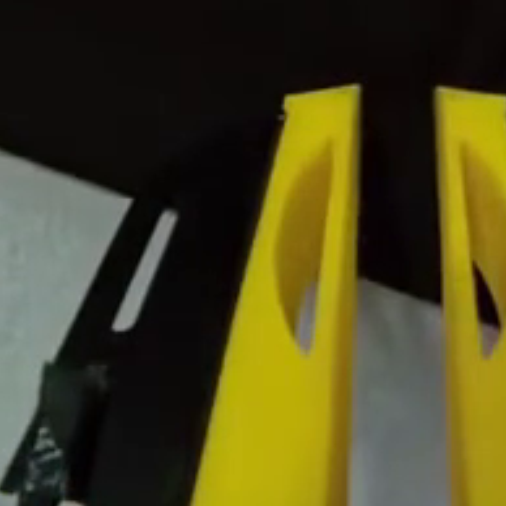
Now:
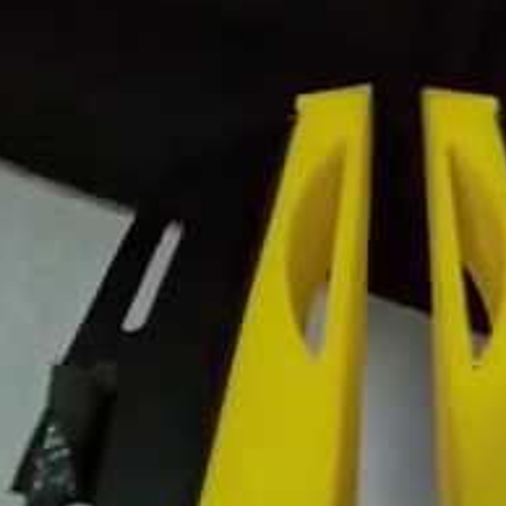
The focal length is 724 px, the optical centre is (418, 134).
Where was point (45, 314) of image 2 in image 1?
[29, 288]
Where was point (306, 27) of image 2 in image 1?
[317, 18]
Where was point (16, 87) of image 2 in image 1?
out of view
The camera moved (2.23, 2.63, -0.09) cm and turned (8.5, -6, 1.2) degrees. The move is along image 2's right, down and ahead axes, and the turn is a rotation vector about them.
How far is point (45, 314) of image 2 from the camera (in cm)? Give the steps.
Same point in image 1: (29, 288)
Lens distortion: too large to triangulate
Depth by eye ≈ 23.9 cm
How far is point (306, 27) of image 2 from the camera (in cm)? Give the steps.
Same point in image 1: (317, 18)
Lens distortion: small
Corrected for the turn = (317, 18) rotated by (-8.5, 6, -1.2) degrees = (393, 128)
Disparity in y = 128 - 27 = 101 px
Pixels from centre = 128 - 134 = -6 px
Depth = (focal length × move down - pixels from centre × move ahead) / disparity = (724 × 2.63 - (-6) × (-0.09)) / 101 = (1904.12 - 0.54) / 101 = 1903.58 / 101 = 18.8 cm
